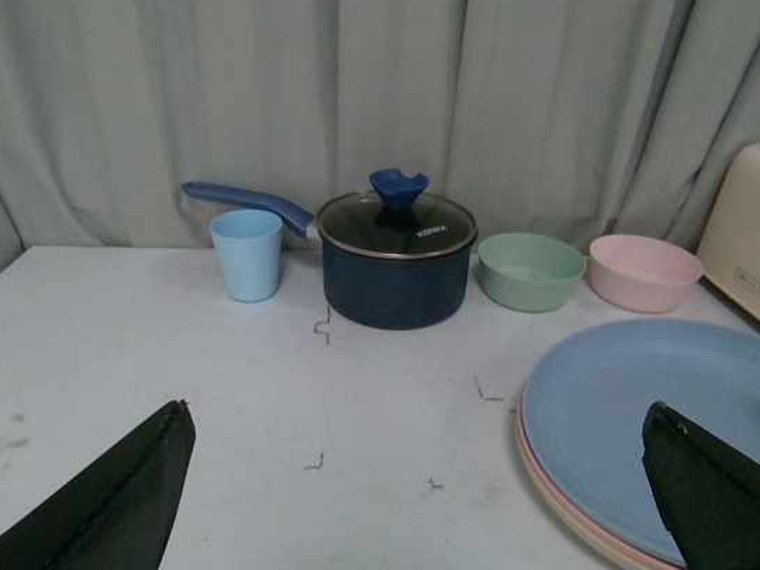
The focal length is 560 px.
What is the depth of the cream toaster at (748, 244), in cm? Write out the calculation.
Actual size ≈ 18.3 cm
Opposite edges: (748, 146), (748, 314)
Apparent size = 314 − 146 = 168 px
Distance from the camera = focal length × actual size ÷ apparent size = 560 × 18.3 ÷ 168 = 61.0 cm
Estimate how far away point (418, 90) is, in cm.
58.4
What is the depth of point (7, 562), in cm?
6.3
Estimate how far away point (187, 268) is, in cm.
67.4
